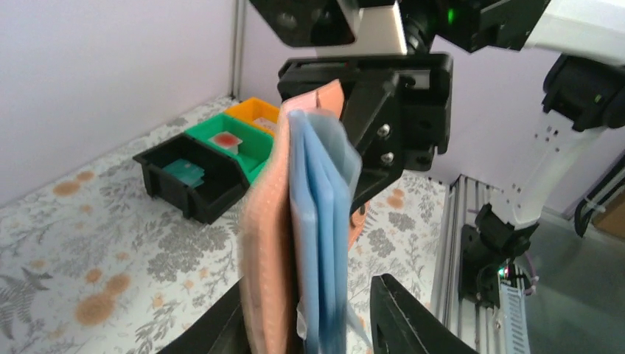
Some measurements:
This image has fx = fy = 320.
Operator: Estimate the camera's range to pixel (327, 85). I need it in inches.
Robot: Approximately 6.0 in.
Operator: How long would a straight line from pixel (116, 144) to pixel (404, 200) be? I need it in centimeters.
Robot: Approximately 65.6 cm.
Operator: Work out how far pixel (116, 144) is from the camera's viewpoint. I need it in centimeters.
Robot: Approximately 68.7 cm.
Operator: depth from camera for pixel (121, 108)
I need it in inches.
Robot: Approximately 26.1 in.
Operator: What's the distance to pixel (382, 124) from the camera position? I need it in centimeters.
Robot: Approximately 15.9 cm.
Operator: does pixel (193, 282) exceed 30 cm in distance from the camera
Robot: Yes.
